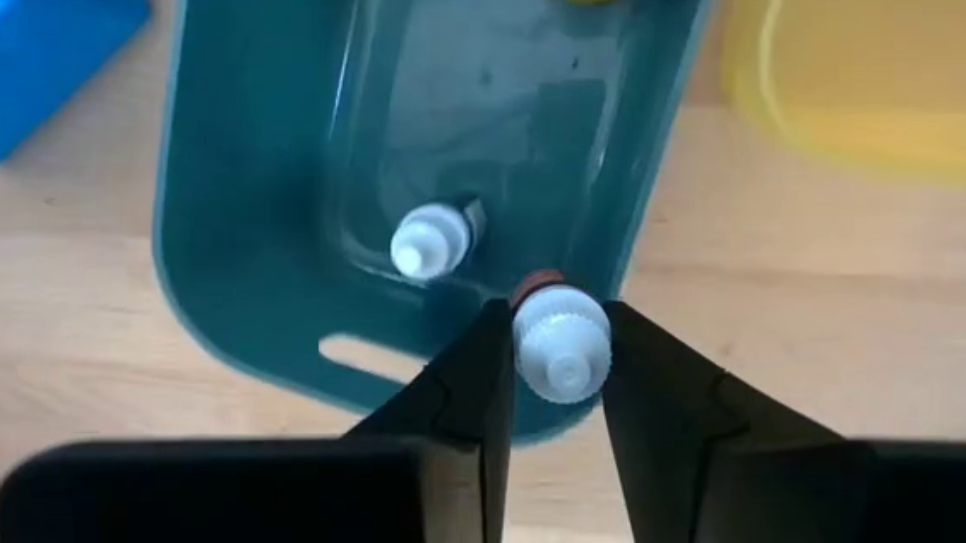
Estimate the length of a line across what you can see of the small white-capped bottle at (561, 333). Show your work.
Actual span: about 2.0 cm
Opposite edges: (561, 283), (561, 405)
Apparent span = 405 - 283 = 122 px
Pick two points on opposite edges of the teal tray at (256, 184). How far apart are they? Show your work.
Actual span: about 11.0 cm
Opposite edges: (160, 168), (658, 168)
Apparent span = 658 - 160 = 498 px
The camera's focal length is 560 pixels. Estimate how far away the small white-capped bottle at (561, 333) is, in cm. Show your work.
Depth = focal length * actual span / apparent span = 560 * 2.0 / 122 = 9.2 cm
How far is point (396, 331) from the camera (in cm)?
16.2
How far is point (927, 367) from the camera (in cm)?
16.2
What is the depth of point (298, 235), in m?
0.166
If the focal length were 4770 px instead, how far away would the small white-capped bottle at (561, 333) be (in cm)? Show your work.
Depth = focal length * actual span / apparent span = 4770 * 2.0 / 122 = 78.2 cm
